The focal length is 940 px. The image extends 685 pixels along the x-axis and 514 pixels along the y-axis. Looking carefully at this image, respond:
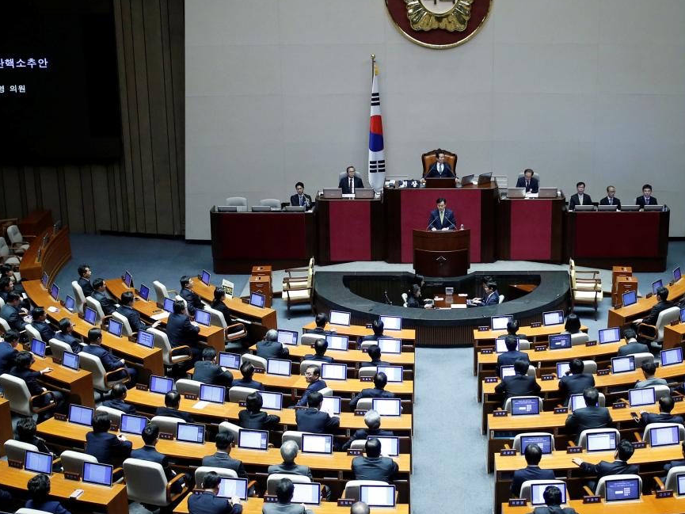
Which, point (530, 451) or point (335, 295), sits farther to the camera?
point (335, 295)

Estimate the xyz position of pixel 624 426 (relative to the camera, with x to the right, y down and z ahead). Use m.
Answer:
(2.89, 1.75, 9.46)

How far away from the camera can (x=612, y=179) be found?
18321mm

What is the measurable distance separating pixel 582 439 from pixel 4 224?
41.3 ft

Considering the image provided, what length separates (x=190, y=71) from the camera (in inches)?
728

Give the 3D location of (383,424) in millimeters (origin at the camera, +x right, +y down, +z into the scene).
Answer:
(427, 1707, 9643)

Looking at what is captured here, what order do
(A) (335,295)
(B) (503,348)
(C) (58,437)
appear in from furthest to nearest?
(A) (335,295) → (B) (503,348) → (C) (58,437)

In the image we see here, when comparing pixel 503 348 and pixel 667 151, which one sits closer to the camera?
pixel 503 348

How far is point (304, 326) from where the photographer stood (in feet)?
45.6

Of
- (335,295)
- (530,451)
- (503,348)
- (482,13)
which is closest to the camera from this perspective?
(530,451)

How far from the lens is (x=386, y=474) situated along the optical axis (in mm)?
8325

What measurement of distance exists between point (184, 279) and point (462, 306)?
4159mm

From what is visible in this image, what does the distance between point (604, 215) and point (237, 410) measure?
865 cm

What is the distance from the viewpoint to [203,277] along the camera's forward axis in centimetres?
1584

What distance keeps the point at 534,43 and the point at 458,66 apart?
1562 mm

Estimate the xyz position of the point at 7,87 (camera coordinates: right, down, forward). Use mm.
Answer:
(-6453, -3293, 18809)

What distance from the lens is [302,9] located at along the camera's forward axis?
18.1 meters

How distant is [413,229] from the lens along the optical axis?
633 inches

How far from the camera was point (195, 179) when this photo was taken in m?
19.1

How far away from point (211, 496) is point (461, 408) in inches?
176

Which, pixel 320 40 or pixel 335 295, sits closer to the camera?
pixel 335 295

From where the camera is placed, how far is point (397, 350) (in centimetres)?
1181

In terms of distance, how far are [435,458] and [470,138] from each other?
9.53m
